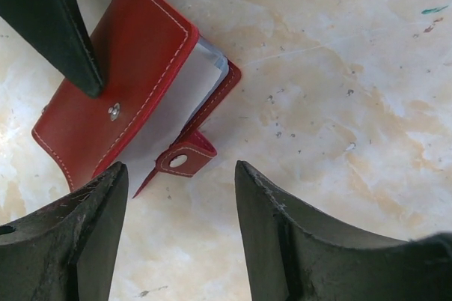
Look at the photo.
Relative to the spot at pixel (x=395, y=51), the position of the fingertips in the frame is lower.
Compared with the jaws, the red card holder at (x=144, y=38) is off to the left.
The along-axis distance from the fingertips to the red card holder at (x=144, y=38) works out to 34 mm.
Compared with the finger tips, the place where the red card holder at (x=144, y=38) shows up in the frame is higher.
